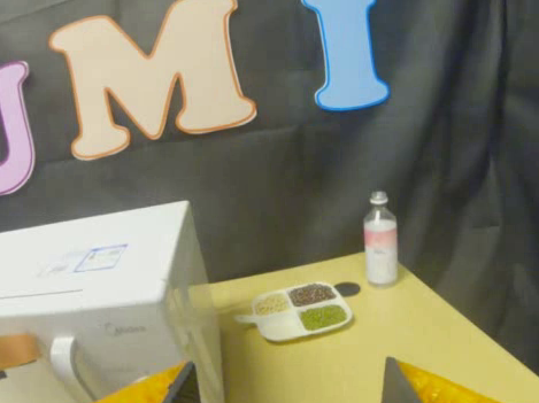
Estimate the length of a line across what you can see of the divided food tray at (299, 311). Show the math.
Actual size ≈ 17.5 cm
Edge pixels: (250, 323), (345, 301)
Apparent size = sqrt((345 - 250)^2 + (323 - 301)^2) = 98 px
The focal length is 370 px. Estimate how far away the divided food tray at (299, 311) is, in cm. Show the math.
Depth = focal length * actual size / apparent size = 370 * 17.5 / 98 = 66.1 cm
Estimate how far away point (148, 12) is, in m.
0.570
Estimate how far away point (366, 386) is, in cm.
44.5
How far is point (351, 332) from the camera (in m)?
0.571
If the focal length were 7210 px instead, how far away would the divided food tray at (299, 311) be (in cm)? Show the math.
Depth = focal length * actual size / apparent size = 7210 * 17.5 / 98 = 1287.5 cm
